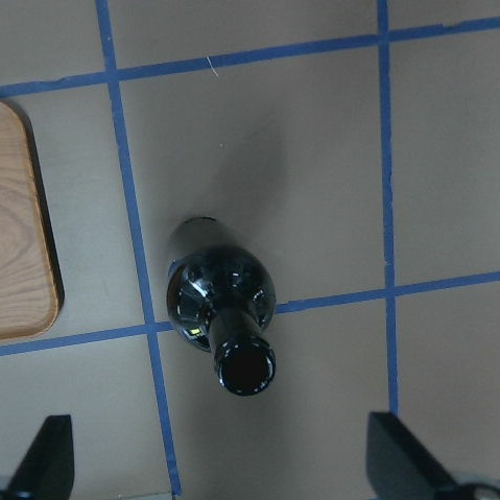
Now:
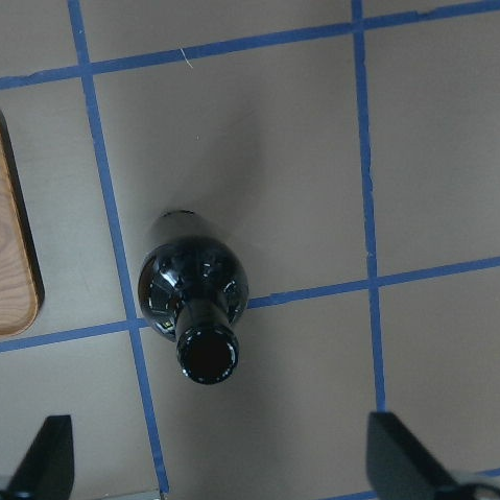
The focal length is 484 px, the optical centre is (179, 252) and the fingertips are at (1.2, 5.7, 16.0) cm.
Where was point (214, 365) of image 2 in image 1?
[251, 377]
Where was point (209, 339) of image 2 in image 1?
[247, 352]
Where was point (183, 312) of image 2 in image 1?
[215, 322]
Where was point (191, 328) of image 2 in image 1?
[228, 340]
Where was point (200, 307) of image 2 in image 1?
[234, 318]
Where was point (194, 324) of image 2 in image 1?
[231, 336]
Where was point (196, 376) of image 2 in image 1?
[234, 388]
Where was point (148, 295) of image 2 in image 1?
[177, 303]
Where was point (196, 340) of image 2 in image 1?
[235, 353]
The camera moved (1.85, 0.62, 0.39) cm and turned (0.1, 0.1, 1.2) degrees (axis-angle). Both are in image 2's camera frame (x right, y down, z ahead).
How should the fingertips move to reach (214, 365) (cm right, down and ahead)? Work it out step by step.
Same point in image 1: (251, 377)
Lens distortion: small
Without the rotation = (251, 377) rotated by (-0.1, -0.1, -1.2) degrees = (253, 376)
Disparity in x = 253 − 214 = 39 px
Pixels from centre = 253 − 179 = 74 px
Depth = (focal length × move right − pixels from centre × move ahead) ÷ disparity = (484 × 1.85 − 74 × 0.39) ÷ 39 = (895.4 − 28.86) ÷ 39 = 866.54 ÷ 39 = 22.2 cm
Right of the camera = (x − centre x) × depth ÷ focal length = (214 − 179) × 22.2 ÷ 484 = 1.6 cm
Down from the camera = (y − centre y) × depth ÷ focal length = (365 − 252) × 22.2 ÷ 484 = 5.2 cm
From the fingertips = (right, down, depth) − fingertips = (1.6, 5.2, 22.2) − (1.2, 5.7, 16.0) = (0.4, -0.5, 6.2) cm
Is that point where the fingertips would close? no
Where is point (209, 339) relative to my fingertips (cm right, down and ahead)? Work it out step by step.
Same point in image 1: (247, 352)
Lens distortion: small
Without the rotation = (247, 352) rotated by (-0.1, -0.1, -1.2) degrees = (248, 351)
Disparity in x = 248 − 209 = 39 px
Pixels from centre = 248 − 179 = 69 px
Depth = (focal length × move right − pixels from centre × move ahead) ÷ disparity = (484 × 1.85 − 69 × 0.39) ÷ 39 = (895.4 − 26.91) ÷ 39 = 868.49 ÷ 39 = 22.3 cm
Right of the camera = (x − centre x) × depth ÷ focal length = (209 − 179) × 22.3 ÷ 484 = 1.4 cm
Down from the camera = (y − centre y) × depth ÷ focal length = (339 − 252) × 22.3 ÷ 484 = 4.0 cm
From the fingertips = (right, down, depth) − fingertips = (1.4, 4.0, 22.3) − (1.2, 5.7, 16.0) = (0.2, -1.7, 6.3) cm
Is that point where the fingertips would close? no
